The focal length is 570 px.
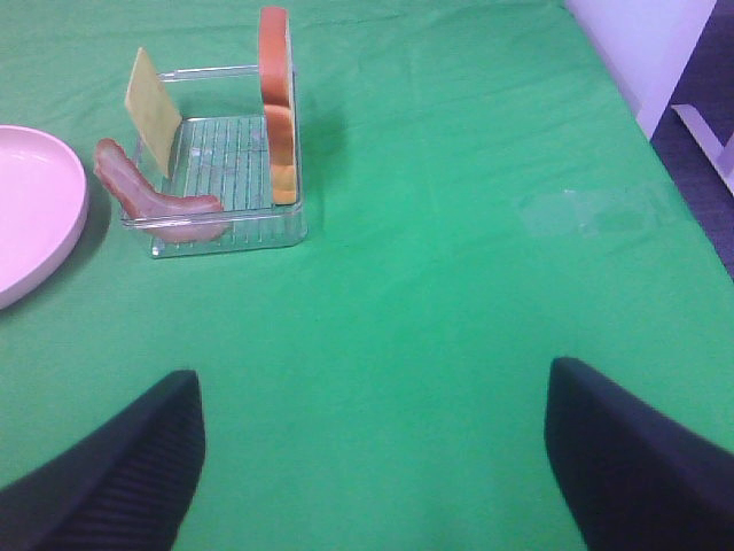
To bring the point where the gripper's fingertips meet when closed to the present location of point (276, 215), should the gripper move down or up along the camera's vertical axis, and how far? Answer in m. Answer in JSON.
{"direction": "up", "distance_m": 0.061}

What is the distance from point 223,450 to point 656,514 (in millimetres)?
316

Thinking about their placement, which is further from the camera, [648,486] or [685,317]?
[685,317]

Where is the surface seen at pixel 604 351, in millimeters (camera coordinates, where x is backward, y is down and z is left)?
(-397, 67, -164)

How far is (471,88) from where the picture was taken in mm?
588

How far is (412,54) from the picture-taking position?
627 millimetres

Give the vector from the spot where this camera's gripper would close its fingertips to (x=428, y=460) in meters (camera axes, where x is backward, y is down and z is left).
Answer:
(-0.231, 0.094, -0.037)

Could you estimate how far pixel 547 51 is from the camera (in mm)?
629

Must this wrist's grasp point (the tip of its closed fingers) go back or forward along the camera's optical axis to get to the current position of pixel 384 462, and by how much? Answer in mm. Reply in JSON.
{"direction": "forward", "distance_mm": 230}

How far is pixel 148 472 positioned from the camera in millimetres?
92

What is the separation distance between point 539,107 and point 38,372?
48.6 centimetres

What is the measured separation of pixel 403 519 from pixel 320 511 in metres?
0.048

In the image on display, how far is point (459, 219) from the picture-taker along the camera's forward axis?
18.70 inches

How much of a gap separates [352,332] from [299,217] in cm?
10.8

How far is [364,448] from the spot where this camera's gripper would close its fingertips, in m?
0.252

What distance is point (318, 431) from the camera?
363 mm

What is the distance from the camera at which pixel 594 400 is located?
0.098 metres

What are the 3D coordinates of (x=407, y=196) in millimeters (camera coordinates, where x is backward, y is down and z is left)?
(-492, -50, -35)

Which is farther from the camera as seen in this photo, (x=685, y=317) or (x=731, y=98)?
(x=731, y=98)

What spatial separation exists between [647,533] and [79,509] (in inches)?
3.04

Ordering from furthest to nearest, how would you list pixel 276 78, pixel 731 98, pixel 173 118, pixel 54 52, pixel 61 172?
pixel 731 98
pixel 54 52
pixel 173 118
pixel 61 172
pixel 276 78

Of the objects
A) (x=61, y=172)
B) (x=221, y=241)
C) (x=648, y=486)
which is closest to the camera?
(x=648, y=486)

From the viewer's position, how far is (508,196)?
1.612 feet

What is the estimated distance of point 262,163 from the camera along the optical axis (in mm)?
521

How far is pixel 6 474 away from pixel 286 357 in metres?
0.179

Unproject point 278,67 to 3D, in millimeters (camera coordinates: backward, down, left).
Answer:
(-399, -130, 62)

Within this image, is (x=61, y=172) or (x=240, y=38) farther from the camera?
(x=240, y=38)
